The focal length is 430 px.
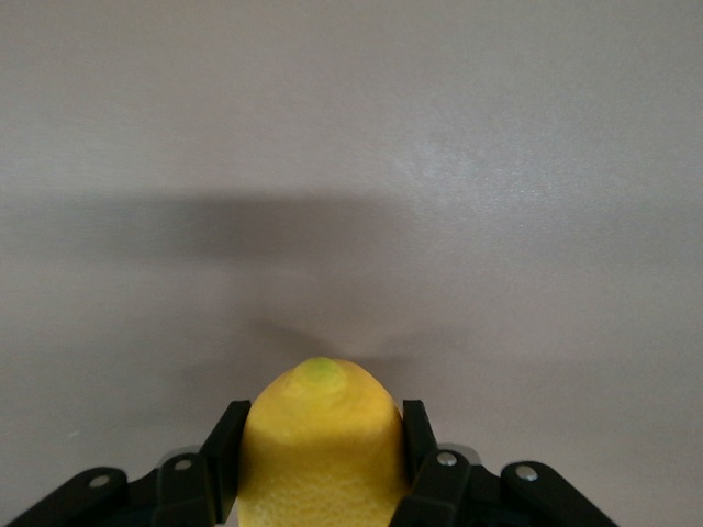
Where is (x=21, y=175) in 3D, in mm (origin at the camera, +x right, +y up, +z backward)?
(-154, 42, -195)

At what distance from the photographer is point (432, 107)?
0.611 ft

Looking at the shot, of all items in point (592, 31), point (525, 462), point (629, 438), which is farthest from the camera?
point (629, 438)

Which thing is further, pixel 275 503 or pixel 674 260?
pixel 674 260

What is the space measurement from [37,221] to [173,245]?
6.5 cm

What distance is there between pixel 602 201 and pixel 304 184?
135 mm

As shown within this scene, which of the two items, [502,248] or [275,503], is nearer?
[275,503]

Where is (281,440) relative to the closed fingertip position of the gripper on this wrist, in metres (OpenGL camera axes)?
(-0.011, 0.006, 0.035)

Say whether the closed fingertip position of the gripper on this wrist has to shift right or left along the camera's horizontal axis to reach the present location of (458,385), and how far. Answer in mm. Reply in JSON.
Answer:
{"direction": "right", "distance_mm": 61}

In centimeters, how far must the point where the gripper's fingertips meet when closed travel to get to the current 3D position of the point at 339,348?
4.5

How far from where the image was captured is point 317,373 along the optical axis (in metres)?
0.144

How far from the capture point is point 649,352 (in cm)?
20.1

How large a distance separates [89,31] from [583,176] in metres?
0.228

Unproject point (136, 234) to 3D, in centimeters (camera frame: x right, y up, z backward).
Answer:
(-10.2, 1.4, -19.8)

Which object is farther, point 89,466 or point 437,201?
point 89,466

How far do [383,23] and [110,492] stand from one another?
0.628 ft

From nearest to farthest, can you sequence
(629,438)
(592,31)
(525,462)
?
(525,462) < (592,31) < (629,438)

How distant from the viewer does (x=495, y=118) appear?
7.33 inches

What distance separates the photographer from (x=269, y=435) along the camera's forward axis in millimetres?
131

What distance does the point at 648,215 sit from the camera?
0.627ft

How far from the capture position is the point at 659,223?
0.628ft

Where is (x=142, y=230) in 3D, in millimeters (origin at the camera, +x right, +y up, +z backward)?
(-99, 16, -197)

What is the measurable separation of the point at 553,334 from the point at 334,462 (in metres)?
0.128

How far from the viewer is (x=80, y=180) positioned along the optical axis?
194 millimetres

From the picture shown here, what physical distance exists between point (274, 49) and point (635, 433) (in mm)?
248

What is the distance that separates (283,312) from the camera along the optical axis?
0.202m

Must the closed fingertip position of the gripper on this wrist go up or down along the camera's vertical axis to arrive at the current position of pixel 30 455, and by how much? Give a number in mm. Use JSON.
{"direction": "down", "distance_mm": 37}
